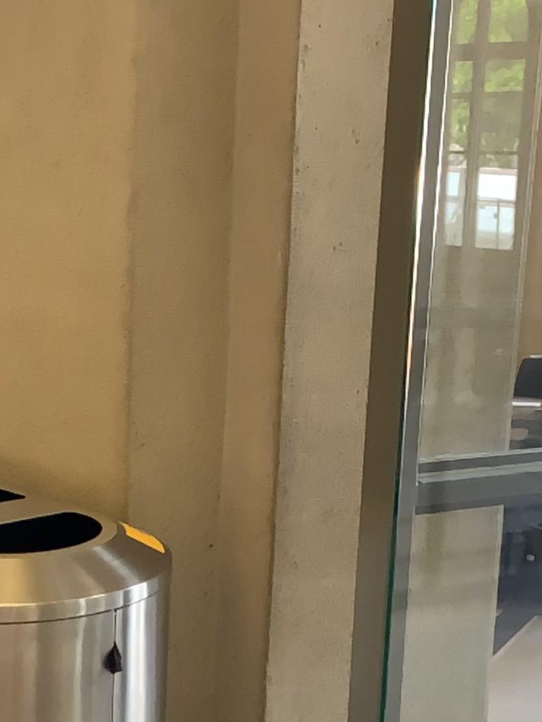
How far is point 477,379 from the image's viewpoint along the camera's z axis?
245 cm

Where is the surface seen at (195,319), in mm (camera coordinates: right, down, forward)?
(-137, -75, 2321)

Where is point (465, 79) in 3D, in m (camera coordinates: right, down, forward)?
(0.35, -0.51, 2.34)

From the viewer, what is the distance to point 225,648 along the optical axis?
7.79ft

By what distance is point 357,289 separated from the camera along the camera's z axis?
7.33 feet

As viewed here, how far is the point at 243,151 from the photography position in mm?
2259

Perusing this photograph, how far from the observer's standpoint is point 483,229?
240cm

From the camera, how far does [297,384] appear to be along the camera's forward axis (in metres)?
2.24

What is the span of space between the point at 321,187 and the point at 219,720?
1013mm

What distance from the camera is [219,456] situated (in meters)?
2.36

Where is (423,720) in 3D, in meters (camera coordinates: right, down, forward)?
(0.30, 0.70, 2.47)

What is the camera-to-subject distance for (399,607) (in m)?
1.90

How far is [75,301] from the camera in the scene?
2365 millimetres
